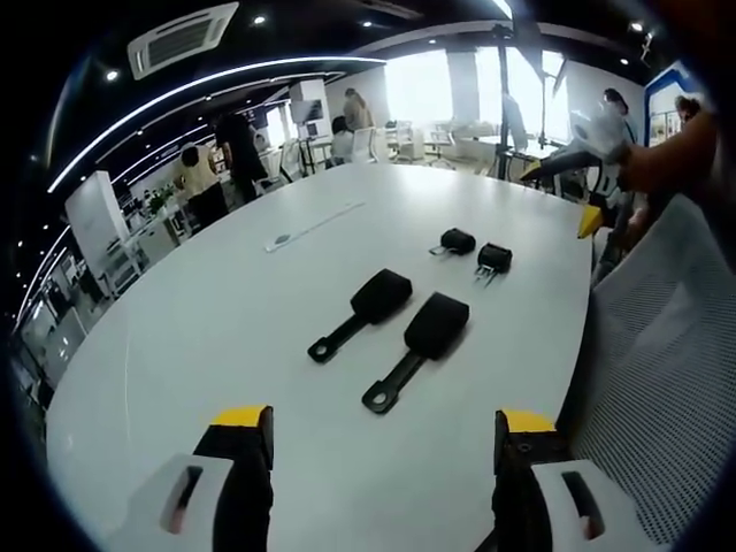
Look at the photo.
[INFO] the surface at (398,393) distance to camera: 225 mm
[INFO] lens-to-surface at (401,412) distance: 210 mm
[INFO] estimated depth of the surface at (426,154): 3606 mm
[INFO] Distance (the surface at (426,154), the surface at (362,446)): 4308 mm
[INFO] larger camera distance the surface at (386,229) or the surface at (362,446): the surface at (386,229)
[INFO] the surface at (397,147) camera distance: 3584 mm
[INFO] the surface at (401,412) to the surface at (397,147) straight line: 4255 mm
